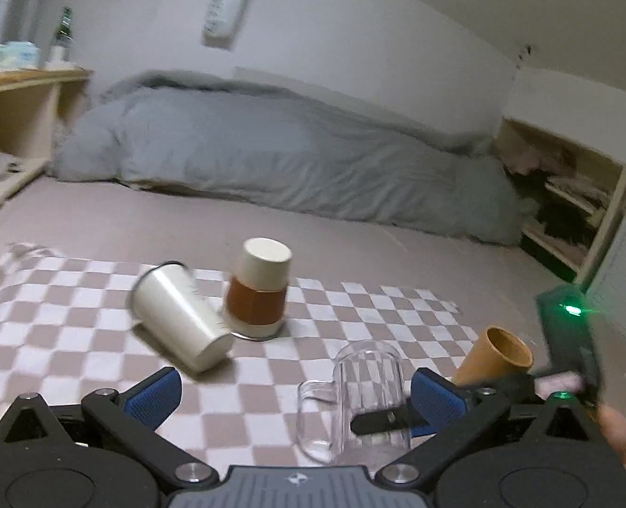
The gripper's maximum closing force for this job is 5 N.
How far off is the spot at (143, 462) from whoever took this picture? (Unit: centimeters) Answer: 5.8 centimeters
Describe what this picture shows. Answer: A gripper is held over a checked cloth with several cups and a clear mug on it, with grey bedding and wooden shelves in the background.
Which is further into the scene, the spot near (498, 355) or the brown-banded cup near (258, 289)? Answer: the brown-banded cup
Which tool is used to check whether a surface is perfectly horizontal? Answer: A spirit level
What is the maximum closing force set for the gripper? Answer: 5 N
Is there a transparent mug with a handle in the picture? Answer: Yes, there is a transparent mug with a handle.
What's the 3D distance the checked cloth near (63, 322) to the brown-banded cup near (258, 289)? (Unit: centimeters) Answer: 23.4 centimeters
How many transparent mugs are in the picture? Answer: There is one transparent mug.
